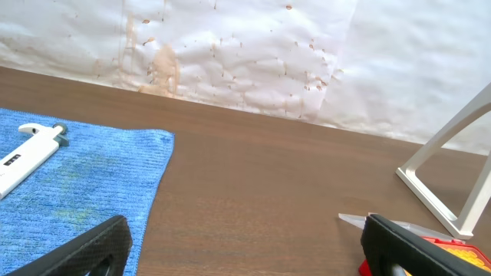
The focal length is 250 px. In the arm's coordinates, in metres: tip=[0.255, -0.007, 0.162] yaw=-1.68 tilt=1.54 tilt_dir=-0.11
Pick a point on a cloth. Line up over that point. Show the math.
Cloth: pixel (91, 191)
Where the gripper would land: below the image
Gap right in the image: about -0.162 m
Gap up in the image: about 0.158 m
Image right, in the arm's axes = (cos(yaw), sin(yaw)) = (cos(-1.68), sin(-1.68)) = (-0.109, -0.994)
Image up, in the arm's axes = (-sin(yaw), cos(yaw)) = (0.994, -0.109)
Move = gap right * image right + gap up * image up = -0.162 * (-0.109, -0.994) + 0.158 * (0.994, -0.109) = (0.175, 0.144) m
Target = tip + move = (0.255, -0.007) + (0.175, 0.144) = (0.430, 0.137) m
Distance to move = sqrt(0.175^2 + 0.144^2) = 0.227 m
Lined up before the move (within 0.02 m)? 0.227 >= 0.02, so no
